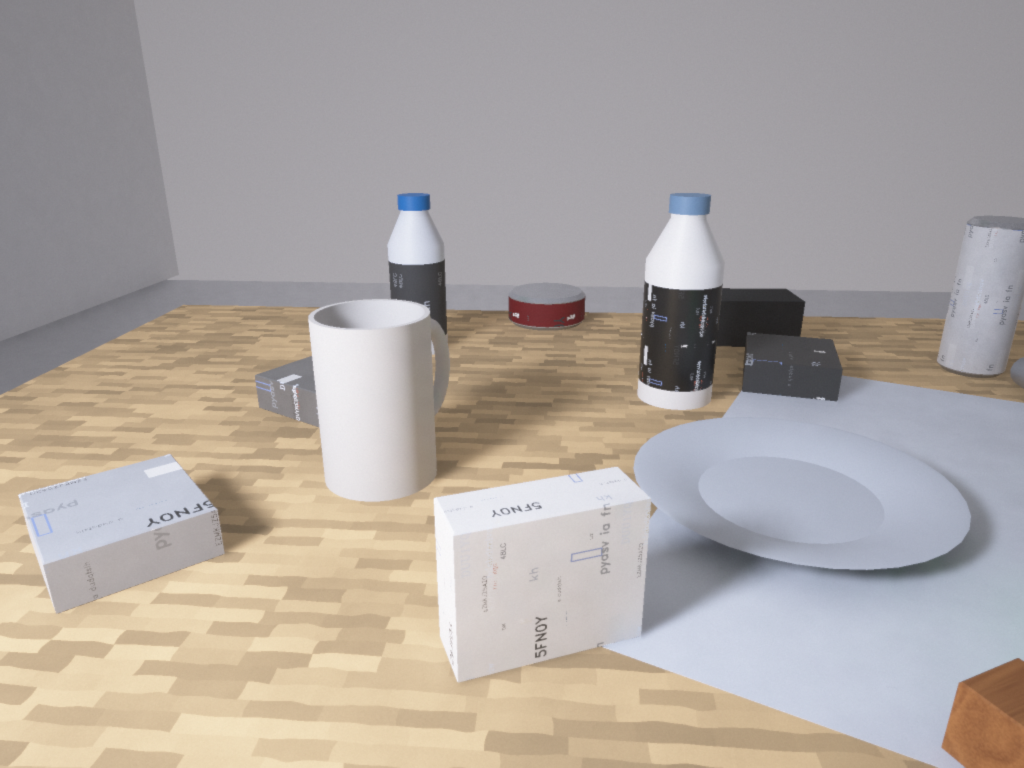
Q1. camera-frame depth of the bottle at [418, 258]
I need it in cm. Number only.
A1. 66.2

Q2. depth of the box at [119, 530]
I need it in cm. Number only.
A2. 35.2

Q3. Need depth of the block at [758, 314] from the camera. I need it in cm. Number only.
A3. 70.7

